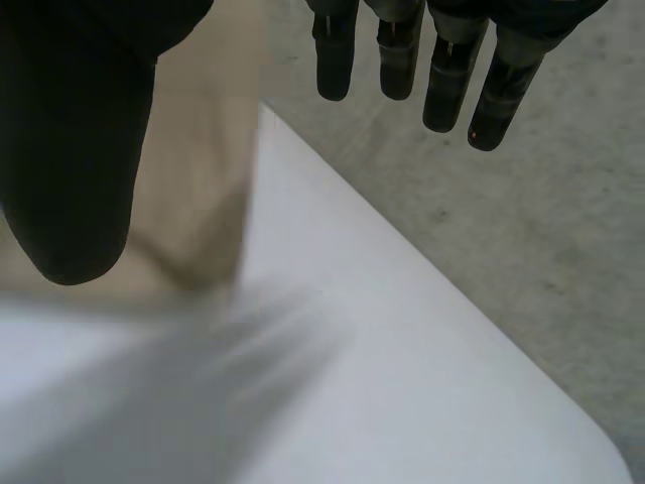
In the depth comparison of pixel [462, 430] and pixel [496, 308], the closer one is pixel [462, 430].
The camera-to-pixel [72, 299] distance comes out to 21.5 cm.
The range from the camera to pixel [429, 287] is 60.0 cm.
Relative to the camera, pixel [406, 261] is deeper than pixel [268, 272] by 26.9 cm.
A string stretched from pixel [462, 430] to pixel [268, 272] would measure 22.5 cm.
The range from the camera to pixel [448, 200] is 67.9 cm.
